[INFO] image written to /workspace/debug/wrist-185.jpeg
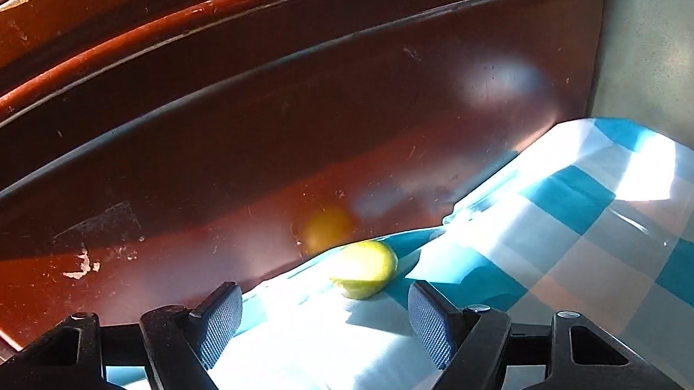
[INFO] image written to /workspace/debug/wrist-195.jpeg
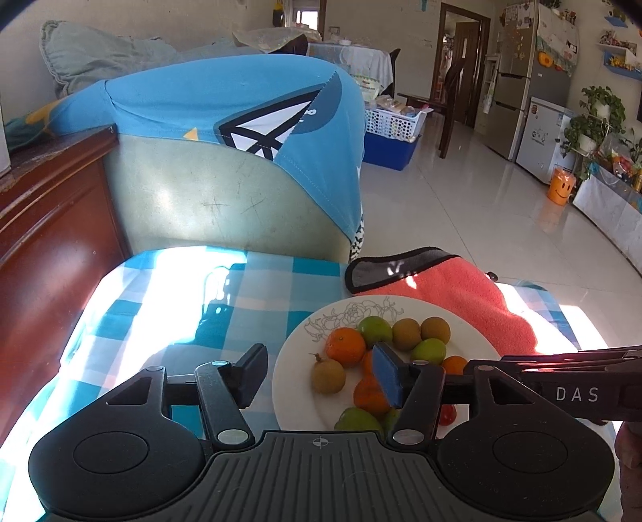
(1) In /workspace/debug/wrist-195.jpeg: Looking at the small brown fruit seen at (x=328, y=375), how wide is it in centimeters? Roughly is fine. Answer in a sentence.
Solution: The span of the small brown fruit seen at (x=328, y=375) from edge to edge is 3 cm.
